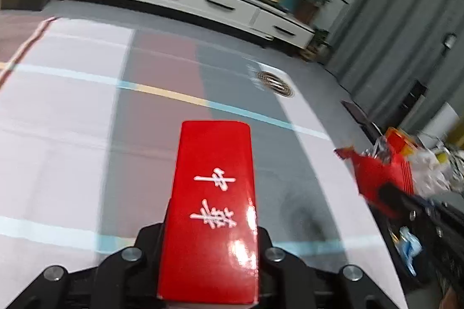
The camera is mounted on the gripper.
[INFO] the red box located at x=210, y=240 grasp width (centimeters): 2
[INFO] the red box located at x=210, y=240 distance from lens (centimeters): 6
